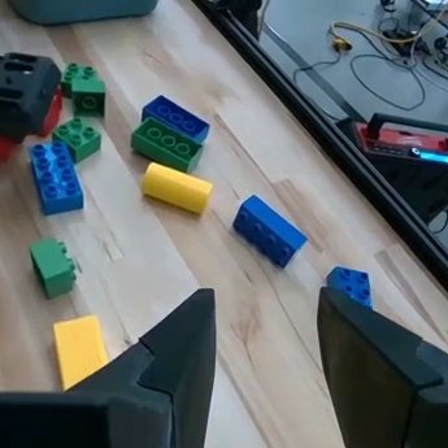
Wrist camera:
In three-dimensional space, how far apart are the green block at (164, 144) and the yellow block at (179, 188)? Give it in inches.
2.3 inches.
Measure longest side of the blue block at (260, 225). Give it in inches.
2.5 inches.
Along the viewing direction, how far away is the blue block at (260, 225)? Give it in inches.
14.7 inches.
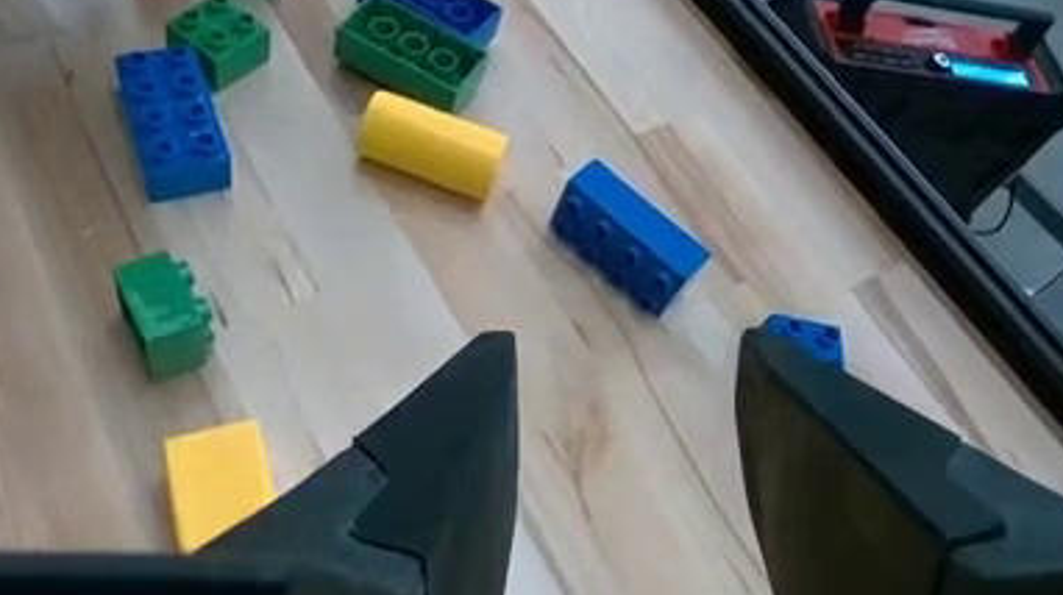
In three-dimensional space, how far apart are the yellow block at (416, 140) and the blue block at (613, 226)? Give it in inches.
3.5 inches.
Measure longest side of the yellow block at (416, 140). Give it in inches.
2.3 inches.
Along the viewing direction, how far away is the green block at (402, 51)? Give it in inches.
16.3 inches.
